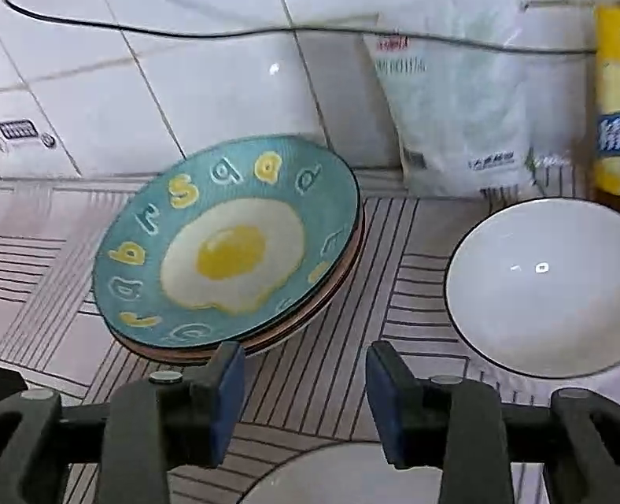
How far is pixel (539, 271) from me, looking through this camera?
approximately 32 cm

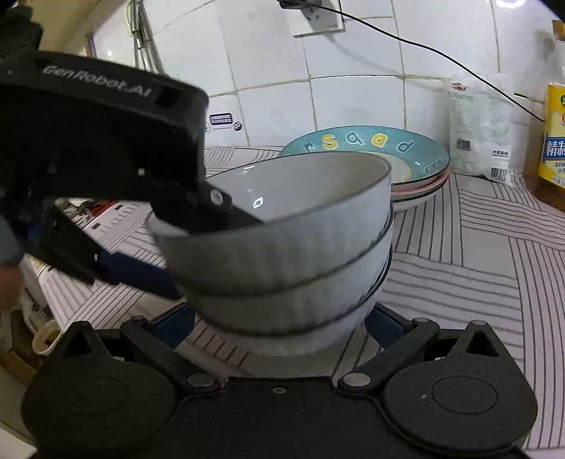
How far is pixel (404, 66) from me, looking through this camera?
approximately 28 cm

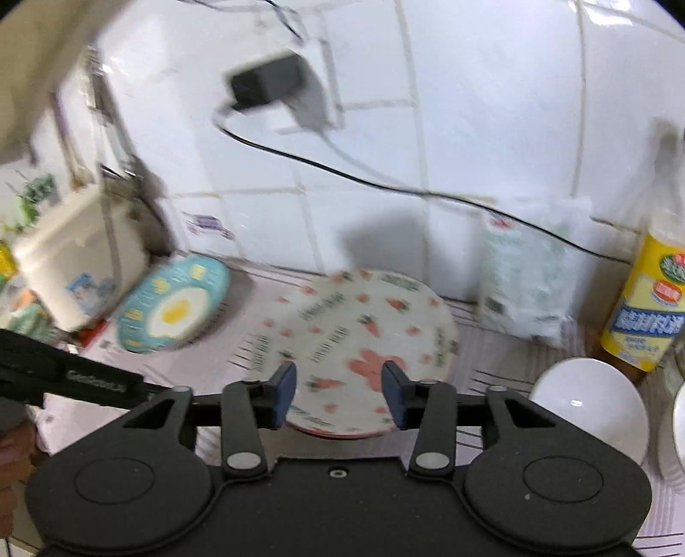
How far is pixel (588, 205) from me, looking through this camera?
approximately 21 cm

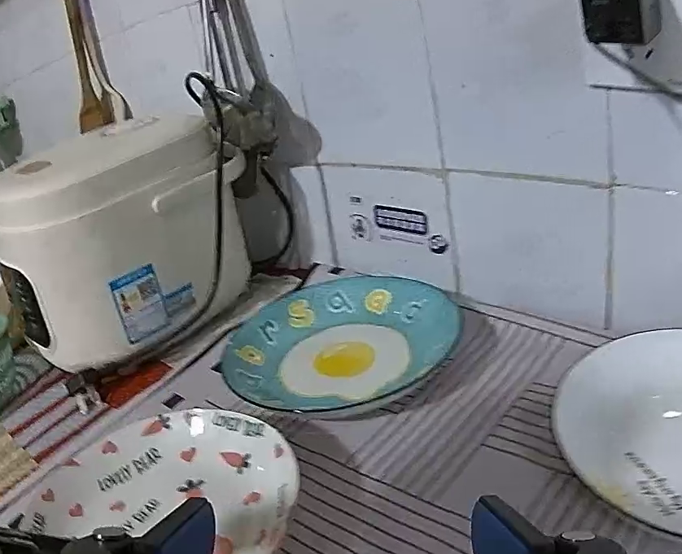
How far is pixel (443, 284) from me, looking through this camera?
approximately 58 cm

